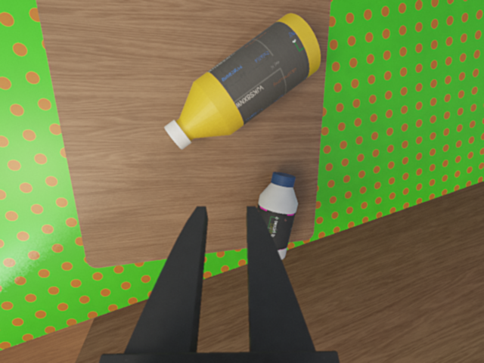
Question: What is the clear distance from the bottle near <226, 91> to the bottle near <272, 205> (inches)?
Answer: 2.9 in

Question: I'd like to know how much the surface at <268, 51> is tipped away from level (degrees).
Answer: 25°

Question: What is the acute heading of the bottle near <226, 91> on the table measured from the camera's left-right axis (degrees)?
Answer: 35°

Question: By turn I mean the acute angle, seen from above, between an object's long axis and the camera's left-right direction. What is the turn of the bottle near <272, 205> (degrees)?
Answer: 79°

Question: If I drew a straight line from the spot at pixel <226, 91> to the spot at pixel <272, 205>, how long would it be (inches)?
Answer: 5.7 in

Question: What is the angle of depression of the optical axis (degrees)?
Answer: 70°

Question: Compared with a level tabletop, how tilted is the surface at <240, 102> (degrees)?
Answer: 15°

